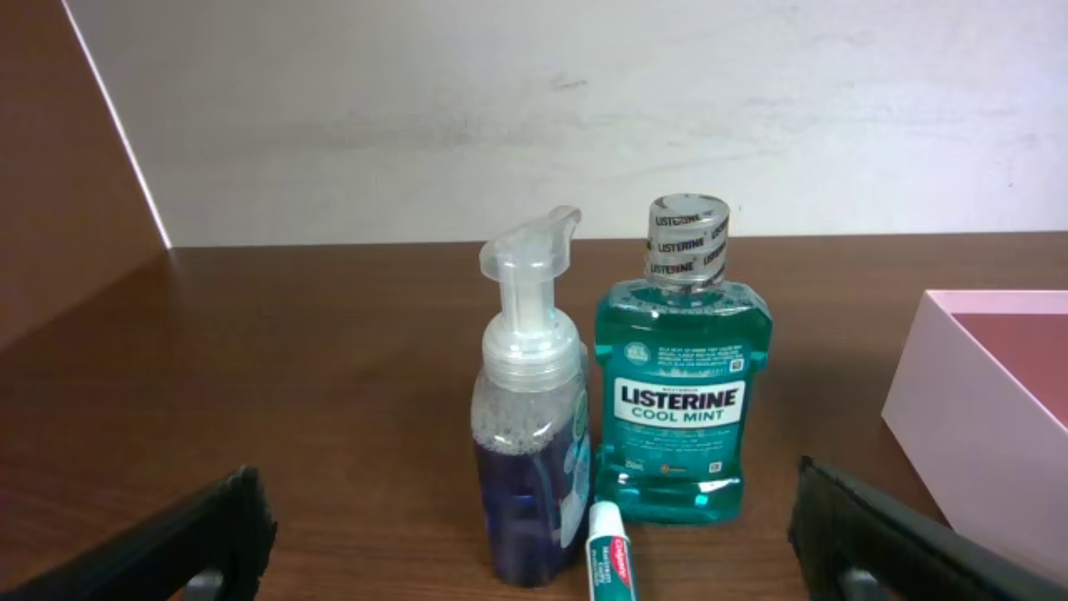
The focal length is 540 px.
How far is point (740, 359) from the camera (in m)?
0.228
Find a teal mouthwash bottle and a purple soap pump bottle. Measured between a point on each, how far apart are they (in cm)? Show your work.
Teal mouthwash bottle: at (685, 384), depth ≈ 23.6 cm
Purple soap pump bottle: at (533, 451), depth ≈ 21.6 cm
Offset in the image plane ≈ 7.0 cm
Depth offset = 23.6 − 21.6 = 2.0 cm
Distance = √(offset in the image plane² + depth offset²) = √(7.0² + 2.0²) = 7.3 cm
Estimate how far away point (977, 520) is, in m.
0.256
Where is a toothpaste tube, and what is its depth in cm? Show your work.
Location: (613, 551)
Edge pixels: (587, 553), (630, 549)
Span in the image = √((630 − 587)² + (553 − 549)²) = 43 px
True span ≈ 2.0 cm
Depth = focal length × true span ÷ span in the image = 540 × 2.0 ÷ 43 = 25.1 cm
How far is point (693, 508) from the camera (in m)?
0.274
